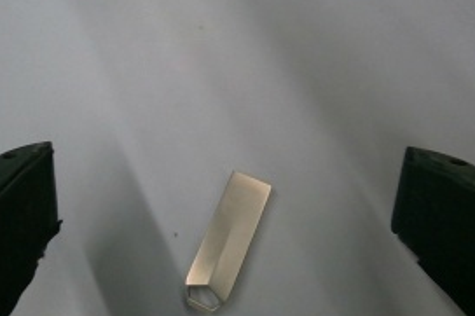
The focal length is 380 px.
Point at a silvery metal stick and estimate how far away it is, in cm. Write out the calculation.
Pixel: (231, 240)
Endpoints: (198, 309), (252, 179)
Apparent size = sqrt((252 - 198)^2 + (309 - 179)^2) = 141 px
Physical size ≈ 3.8 cm
Distance = focal length * physical size / apparent size = 380 * 3.8 / 141 = 10.2 cm
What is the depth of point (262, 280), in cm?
10.2
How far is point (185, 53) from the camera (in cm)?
13.4
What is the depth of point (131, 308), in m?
0.102
